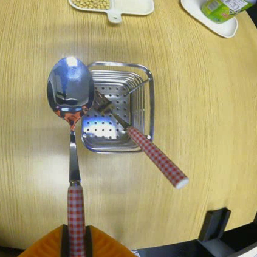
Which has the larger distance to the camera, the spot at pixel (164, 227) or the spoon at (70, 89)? spot at pixel (164, 227)
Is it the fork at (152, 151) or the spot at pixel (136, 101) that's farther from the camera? spot at pixel (136, 101)
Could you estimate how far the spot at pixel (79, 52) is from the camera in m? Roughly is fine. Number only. 0.29
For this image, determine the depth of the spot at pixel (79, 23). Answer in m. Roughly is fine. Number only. 0.29
